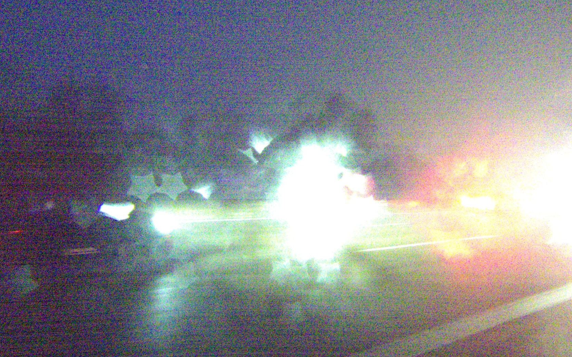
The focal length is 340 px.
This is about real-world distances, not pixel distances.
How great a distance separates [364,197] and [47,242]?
1765cm

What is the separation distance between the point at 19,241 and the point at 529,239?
41.4 feet

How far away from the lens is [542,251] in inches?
330

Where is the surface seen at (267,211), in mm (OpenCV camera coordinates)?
(-928, 1577, 16529)

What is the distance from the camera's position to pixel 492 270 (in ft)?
20.8

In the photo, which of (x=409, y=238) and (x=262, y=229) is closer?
(x=409, y=238)

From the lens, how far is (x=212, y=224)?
11903 millimetres

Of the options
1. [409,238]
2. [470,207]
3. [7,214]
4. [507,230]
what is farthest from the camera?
[470,207]

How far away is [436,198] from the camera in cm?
2463

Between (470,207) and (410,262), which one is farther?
(470,207)

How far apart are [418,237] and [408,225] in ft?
11.5

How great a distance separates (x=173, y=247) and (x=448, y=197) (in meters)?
19.0

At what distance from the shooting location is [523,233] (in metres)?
11.5

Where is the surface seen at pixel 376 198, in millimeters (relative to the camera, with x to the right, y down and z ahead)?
(5665, 1182, 21208)

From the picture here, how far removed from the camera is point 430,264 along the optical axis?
22.1 ft

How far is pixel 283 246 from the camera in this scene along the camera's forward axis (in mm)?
8251

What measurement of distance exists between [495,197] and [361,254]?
18672 mm

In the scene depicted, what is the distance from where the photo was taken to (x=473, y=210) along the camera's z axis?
2100cm

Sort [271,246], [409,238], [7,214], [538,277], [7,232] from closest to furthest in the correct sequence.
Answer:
[7,232] < [7,214] < [538,277] < [271,246] < [409,238]

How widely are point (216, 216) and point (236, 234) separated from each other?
5.45m

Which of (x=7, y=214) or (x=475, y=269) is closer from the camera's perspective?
(x=7, y=214)

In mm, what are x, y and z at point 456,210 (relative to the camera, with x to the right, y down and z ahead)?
(10424, 1905, 20964)

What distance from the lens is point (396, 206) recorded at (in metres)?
22.1
